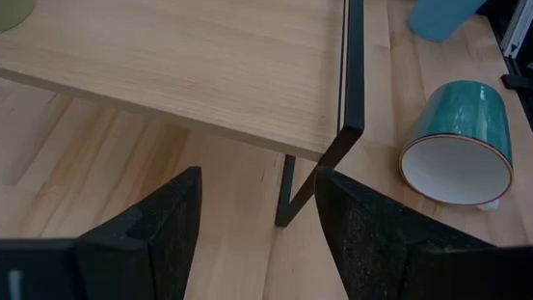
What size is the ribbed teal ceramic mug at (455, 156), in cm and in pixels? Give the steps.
Real size: about 14.0 cm
Opposite edges: (455, 81), (455, 203)
Size in the image = 203 - 81 = 122 px
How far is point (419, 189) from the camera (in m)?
0.351
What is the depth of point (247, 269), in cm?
29.0
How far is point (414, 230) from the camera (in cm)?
6.4
